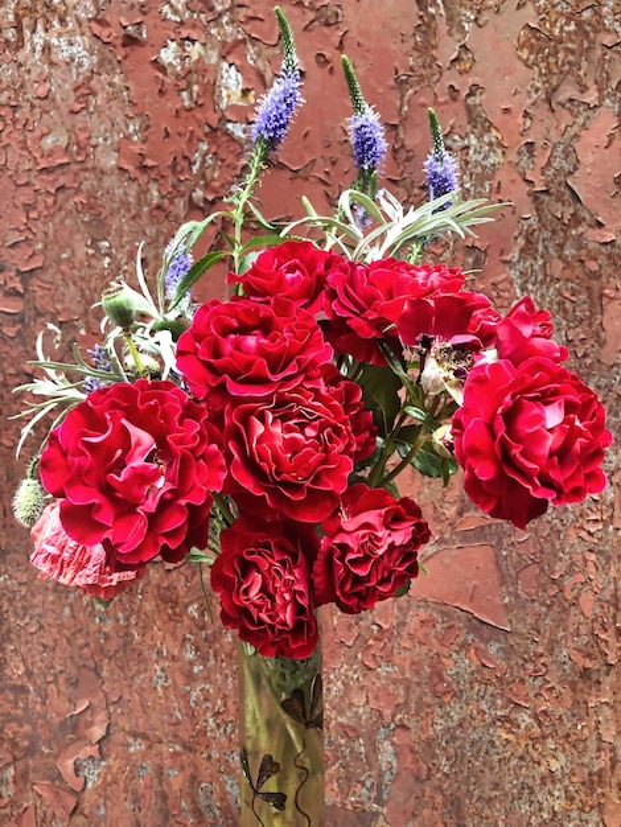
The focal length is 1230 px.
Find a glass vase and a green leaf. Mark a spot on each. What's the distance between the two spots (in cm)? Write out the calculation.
Glass vase: pixel (280, 740), depth ≈ 62.0 cm
Green leaf: pixel (381, 395), depth ≈ 60.2 cm
Difference across the image ≈ 18.0 cm
Depth difference = 62.0 - 60.2 = 1.8 cm
Total distance = √(difference across the image² + depth difference²) = √(18.0² + 1.8²) = 18.1 cm
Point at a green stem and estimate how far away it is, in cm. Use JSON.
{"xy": [245, 200], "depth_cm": 63.3}
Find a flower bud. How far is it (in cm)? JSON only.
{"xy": [28, 502], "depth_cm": 62.2}
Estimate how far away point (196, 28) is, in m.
0.845
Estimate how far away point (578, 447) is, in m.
0.519
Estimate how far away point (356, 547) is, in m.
0.541
